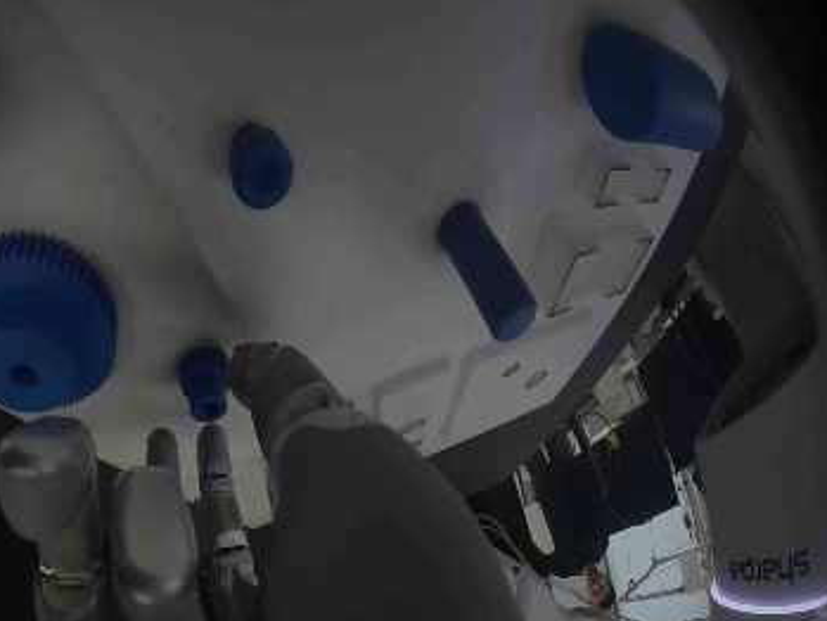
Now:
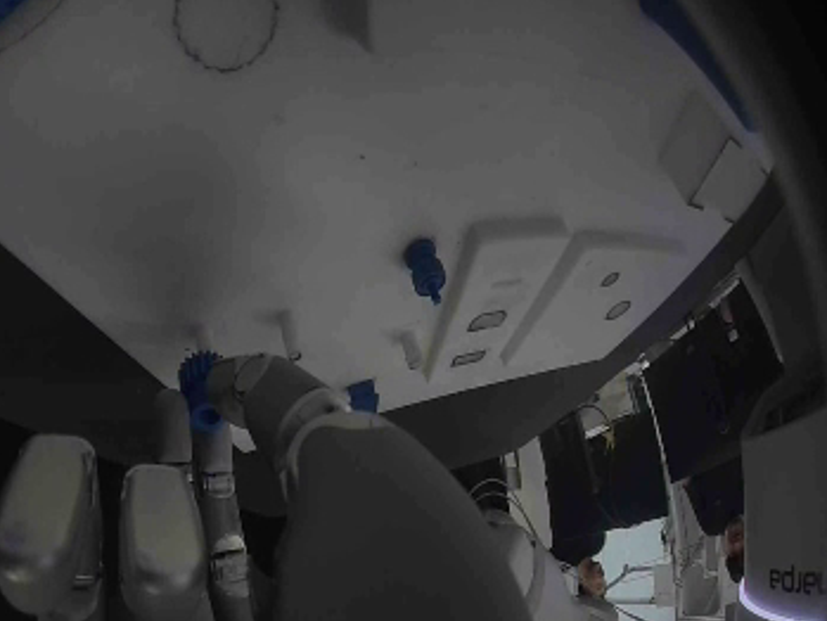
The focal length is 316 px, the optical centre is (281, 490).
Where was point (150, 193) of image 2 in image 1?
[173, 428]
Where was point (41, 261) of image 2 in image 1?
[112, 459]
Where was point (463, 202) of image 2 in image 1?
[363, 380]
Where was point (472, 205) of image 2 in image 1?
[370, 378]
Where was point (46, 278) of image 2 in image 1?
[115, 465]
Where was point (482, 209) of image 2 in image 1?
[379, 377]
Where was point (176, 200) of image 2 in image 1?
[188, 428]
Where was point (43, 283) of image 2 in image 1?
[113, 467]
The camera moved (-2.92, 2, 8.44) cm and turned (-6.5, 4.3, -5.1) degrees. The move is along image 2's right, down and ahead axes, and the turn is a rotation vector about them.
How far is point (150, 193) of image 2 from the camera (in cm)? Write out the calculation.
Same point in image 1: (173, 428)
Lens distortion: too large to triangulate
Depth ~ 7.5 cm
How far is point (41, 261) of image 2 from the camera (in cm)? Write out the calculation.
Same point in image 1: (112, 459)
Lens distortion: too large to triangulate
Depth ~ 8.0 cm
